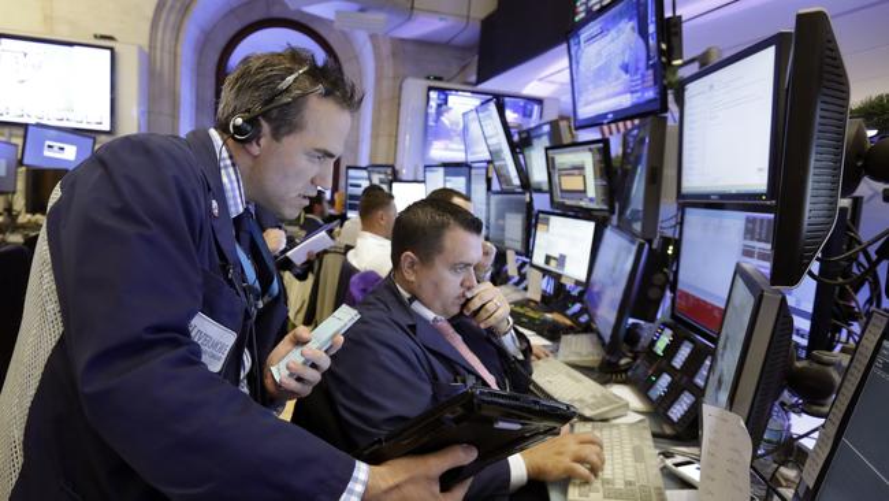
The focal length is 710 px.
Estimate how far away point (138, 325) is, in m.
0.848
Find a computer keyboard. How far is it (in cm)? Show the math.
Position in the image: (577, 390)
Edges: (534, 366), (624, 415)
Size in the image = sqrt((624 - 534)^2 + (415 - 366)^2) = 102 px
Physical size ≈ 22.9 cm
Distance = focal length * physical size / size in the image = 710 * 22.9 / 102 = 159.4 cm
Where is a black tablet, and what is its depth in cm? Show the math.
Position in the image: (473, 429)
Edges: (356, 453), (575, 409)
Size in the image = sqrt((575 - 356)^2 + (453 - 409)^2) = 223 px
Physical size ≈ 31.7 cm
Distance = focal length * physical size / size in the image = 710 * 31.7 / 223 = 100.9 cm
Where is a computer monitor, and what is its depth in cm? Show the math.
Position in the image: (811, 147)
Edges: (792, 286), (822, 10)
Size in the image = sqrt((822 - 792)^2 + (286 - 10)^2) = 278 px
Physical size ≈ 33.0 cm
Distance = focal length * physical size / size in the image = 710 * 33.0 / 278 = 84.3 cm
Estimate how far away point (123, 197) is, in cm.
88.7
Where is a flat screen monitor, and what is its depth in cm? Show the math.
Position in the image: (751, 351)
Edges: (754, 449), (758, 268)
Size in the image = sqrt((758 - 754)^2 + (449 - 268)^2) = 181 px
Physical size ≈ 25.3 cm
Distance = focal length * physical size / size in the image = 710 * 25.3 / 181 = 99.2 cm
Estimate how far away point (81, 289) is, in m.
0.860
